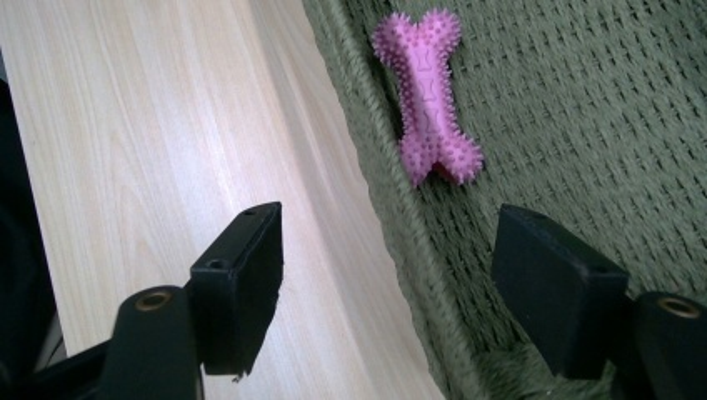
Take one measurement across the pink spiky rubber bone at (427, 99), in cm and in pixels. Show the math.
True size ≈ 9.7 cm
Endpoints: (414, 22), (439, 168)
Size in pixels = √((439 − 414)² + (168 − 22)²) = 148 px
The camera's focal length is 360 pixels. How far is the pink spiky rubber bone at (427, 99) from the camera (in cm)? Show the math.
Depth = focal length × true size ÷ size in pixels = 360 × 9.7 ÷ 148 = 23.6 cm
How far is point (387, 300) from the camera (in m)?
0.24
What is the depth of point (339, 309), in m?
0.24
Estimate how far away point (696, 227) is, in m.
0.23
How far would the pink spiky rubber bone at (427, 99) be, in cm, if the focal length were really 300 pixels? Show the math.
Depth = focal length × true size ÷ size in pixels = 300 × 9.7 ÷ 148 = 19.7 cm
